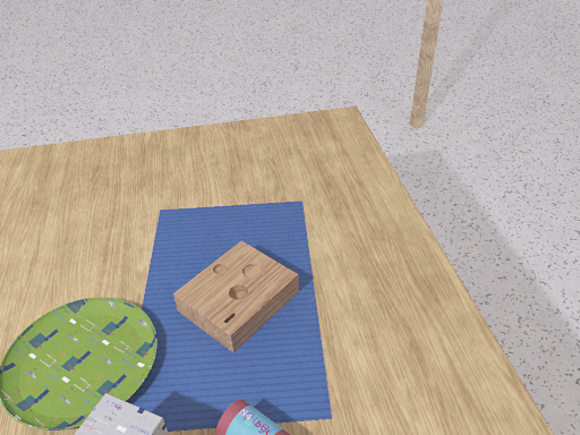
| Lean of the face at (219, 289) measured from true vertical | 90° |
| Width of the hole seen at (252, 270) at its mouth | 3.1 centimetres |
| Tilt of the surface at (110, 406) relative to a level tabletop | 0° |
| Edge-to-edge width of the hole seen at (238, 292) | 2.9 centimetres |
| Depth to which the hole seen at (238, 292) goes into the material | 1.6 centimetres |
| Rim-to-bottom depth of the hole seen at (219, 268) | 0.7 centimetres |
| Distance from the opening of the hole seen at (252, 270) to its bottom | 0.5 centimetres |
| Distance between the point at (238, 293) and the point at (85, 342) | 23.8 centimetres |
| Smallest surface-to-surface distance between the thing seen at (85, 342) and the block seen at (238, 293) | 4.5 centimetres |
